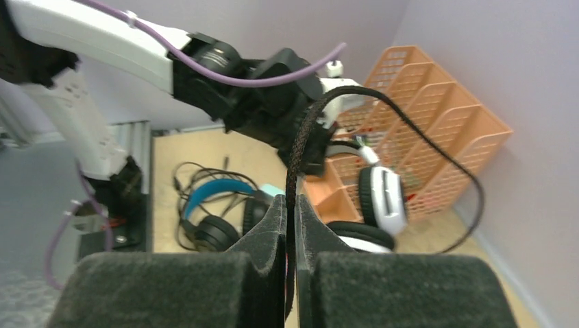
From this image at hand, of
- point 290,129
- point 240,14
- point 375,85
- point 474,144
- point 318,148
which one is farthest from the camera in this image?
point 375,85

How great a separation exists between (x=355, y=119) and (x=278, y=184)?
0.975 feet

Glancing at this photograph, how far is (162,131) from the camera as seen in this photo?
0.88 metres

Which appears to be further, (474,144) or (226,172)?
(226,172)

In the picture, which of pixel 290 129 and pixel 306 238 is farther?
pixel 290 129

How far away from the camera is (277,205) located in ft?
0.41

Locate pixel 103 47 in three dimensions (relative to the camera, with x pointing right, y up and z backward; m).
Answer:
(-0.208, 0.130, -0.334)

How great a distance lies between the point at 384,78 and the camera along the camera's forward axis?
30.40 inches

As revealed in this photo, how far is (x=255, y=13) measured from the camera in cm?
72.2

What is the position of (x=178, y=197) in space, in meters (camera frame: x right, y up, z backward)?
(-0.262, -0.080, -0.703)

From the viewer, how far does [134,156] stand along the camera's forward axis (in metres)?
0.78

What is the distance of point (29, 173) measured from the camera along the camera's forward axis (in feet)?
2.33

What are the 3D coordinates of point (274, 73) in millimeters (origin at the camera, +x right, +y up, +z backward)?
(-16, 98, -323)

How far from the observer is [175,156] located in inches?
31.25

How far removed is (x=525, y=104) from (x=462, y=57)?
0.18 meters

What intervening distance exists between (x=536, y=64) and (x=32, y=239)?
1022 millimetres

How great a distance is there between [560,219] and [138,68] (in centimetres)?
71.3

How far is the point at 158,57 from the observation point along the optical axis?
1.063 feet

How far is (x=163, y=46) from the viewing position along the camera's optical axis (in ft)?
1.06

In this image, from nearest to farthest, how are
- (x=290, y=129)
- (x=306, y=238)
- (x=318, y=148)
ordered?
(x=306, y=238), (x=290, y=129), (x=318, y=148)

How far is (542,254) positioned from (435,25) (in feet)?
1.84

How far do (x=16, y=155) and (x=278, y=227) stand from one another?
3.076ft

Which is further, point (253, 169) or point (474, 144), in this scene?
point (253, 169)
